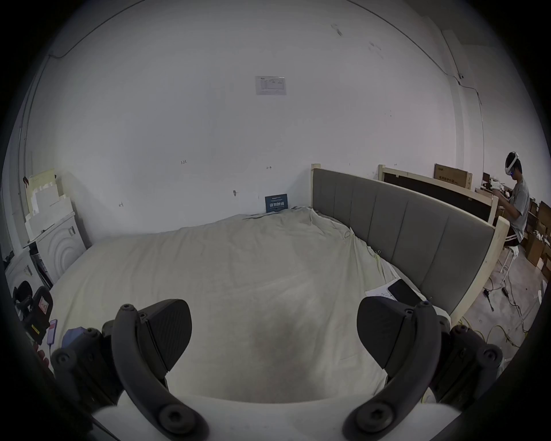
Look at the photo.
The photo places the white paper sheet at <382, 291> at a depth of 44.7 centimeters.
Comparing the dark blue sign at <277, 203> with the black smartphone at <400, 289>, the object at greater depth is the dark blue sign.
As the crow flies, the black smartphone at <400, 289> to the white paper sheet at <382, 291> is 6.4 centimeters.
